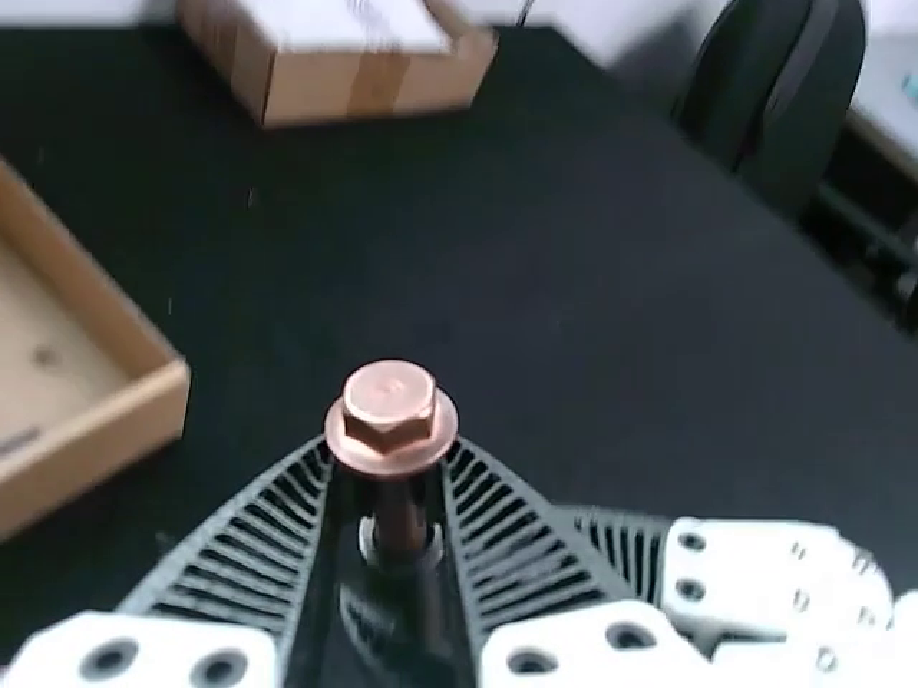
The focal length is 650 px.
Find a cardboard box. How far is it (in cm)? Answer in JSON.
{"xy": [289, 89], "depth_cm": 39.3}
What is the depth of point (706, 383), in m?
0.404
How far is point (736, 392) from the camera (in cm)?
41.1
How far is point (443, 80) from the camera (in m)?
0.474
